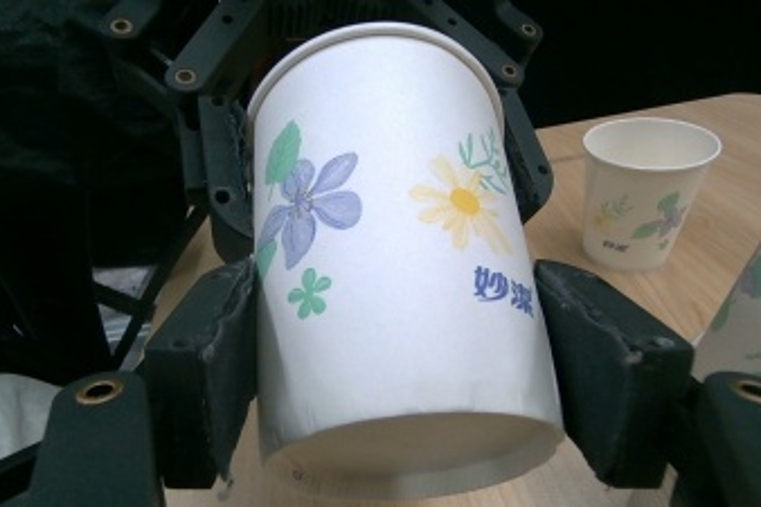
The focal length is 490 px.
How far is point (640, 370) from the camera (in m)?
0.065
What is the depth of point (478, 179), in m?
0.084
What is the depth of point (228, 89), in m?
0.140
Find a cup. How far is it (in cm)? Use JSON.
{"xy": [395, 248], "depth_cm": 7.4}
